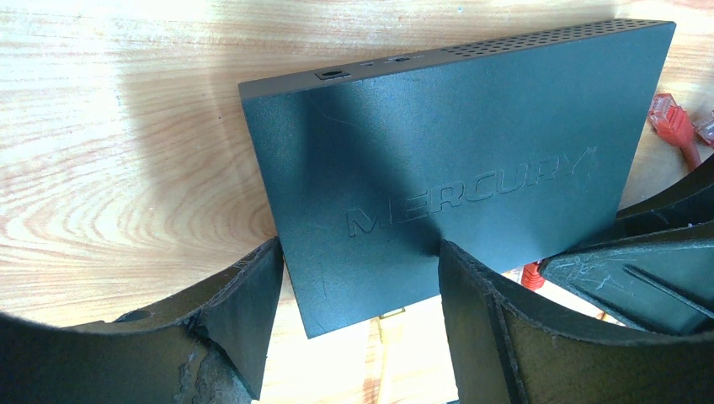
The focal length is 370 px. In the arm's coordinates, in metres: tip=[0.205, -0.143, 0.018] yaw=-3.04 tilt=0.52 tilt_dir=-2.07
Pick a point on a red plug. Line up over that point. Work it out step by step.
Red plug: at (668, 117)
Where the gripper would land: (360, 247)
Gap right in the image: about 0.161 m
Gap up in the image: about 0.044 m
Image right, in the arm's axes = (cos(yaw), sin(yaw)) = (cos(-3.04), sin(-3.04)) = (-0.995, -0.101)
Image up, in the arm's axes = (-sin(yaw), cos(yaw)) = (0.101, -0.995)
Move = gap right * image right + gap up * image up = 0.161 * (-0.995, -0.101) + 0.044 * (0.101, -0.995) = (-0.156, -0.060) m
Goal = tip + move = (0.205, -0.143) + (-0.156, -0.060) = (0.049, -0.203) m
Length of the move = sqrt((-0.156)^2 + (-0.060)^2) = 0.167 m
Lined up before the move (within 0.02 m)? 0.167 >= 0.02, so no
